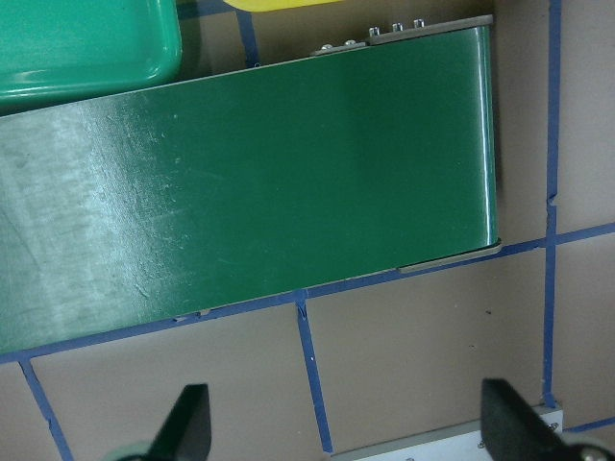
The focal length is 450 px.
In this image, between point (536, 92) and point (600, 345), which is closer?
point (536, 92)

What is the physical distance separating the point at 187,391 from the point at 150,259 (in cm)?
17.3

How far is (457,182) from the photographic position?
11.92 inches

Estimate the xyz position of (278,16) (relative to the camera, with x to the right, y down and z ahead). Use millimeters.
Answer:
(-22, -154, 321)

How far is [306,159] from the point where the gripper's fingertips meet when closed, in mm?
164

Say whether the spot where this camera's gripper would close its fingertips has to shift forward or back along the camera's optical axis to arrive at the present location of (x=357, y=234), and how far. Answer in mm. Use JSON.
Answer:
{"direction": "forward", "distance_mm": 147}

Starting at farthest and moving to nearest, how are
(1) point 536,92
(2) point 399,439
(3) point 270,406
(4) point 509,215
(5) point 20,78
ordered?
1. (2) point 399,439
2. (3) point 270,406
3. (4) point 509,215
4. (1) point 536,92
5. (5) point 20,78

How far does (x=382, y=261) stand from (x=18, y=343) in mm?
256

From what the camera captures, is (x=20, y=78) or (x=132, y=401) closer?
(x=20, y=78)

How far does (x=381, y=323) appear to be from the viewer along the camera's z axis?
0.416 m

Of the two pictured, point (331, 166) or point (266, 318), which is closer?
point (331, 166)

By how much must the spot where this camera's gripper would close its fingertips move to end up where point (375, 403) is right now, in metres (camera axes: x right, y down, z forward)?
(0.054, 0.116, 0.287)

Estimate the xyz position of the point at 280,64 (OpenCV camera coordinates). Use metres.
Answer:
(-0.017, -0.099, 0.266)

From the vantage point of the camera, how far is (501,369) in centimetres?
45.2

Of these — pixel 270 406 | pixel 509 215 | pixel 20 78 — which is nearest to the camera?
pixel 20 78

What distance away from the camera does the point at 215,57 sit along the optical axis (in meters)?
0.325

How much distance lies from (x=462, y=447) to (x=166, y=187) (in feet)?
1.326

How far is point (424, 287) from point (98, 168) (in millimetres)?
285

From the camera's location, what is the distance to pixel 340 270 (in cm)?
31.4

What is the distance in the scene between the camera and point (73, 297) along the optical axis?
0.976 feet

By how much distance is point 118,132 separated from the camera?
26.8 cm

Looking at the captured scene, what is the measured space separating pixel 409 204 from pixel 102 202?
200mm

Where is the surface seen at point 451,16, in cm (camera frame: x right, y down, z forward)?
(10.6, -16.1, 33.5)

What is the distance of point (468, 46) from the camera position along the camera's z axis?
275 millimetres

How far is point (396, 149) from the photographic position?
29.1 centimetres

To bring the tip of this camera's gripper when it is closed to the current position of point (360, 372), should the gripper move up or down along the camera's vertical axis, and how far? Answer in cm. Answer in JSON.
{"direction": "down", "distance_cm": 7.9}

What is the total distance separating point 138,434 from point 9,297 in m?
0.203
